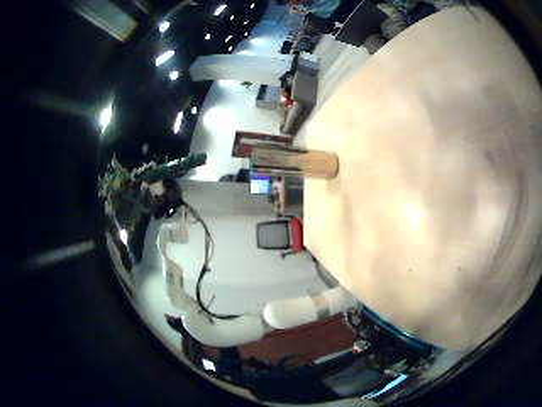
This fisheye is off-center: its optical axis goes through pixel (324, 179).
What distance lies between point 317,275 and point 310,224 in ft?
6.058

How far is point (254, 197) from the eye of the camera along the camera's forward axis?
7.442ft

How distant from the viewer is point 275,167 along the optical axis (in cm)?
35.9

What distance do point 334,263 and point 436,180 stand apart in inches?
16.95

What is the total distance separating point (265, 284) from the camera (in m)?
1.391

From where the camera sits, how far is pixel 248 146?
3.477 m

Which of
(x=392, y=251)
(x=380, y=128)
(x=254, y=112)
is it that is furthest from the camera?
(x=254, y=112)

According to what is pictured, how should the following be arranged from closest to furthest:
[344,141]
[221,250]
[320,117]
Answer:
[344,141]
[320,117]
[221,250]

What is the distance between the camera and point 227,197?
6.603ft

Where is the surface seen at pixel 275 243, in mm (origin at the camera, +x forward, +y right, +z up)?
(1713, -766, -968)

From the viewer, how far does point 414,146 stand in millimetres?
211

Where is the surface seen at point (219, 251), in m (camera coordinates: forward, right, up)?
(1.437, -1.688, -1.149)

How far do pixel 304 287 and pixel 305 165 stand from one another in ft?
6.905

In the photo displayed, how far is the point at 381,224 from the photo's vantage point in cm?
26.8

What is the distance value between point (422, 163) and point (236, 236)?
8.443 ft

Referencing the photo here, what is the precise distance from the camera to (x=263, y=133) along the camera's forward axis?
3679mm

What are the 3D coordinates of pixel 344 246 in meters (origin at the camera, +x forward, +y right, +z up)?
(0.380, 0.061, -0.219)

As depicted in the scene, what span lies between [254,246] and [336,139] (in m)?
2.262

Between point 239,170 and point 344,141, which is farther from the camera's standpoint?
point 239,170

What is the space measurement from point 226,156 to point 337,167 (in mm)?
4019

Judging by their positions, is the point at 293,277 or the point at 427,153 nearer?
the point at 427,153

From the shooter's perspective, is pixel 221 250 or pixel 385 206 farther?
pixel 221 250

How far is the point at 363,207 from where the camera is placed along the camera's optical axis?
32.7 cm
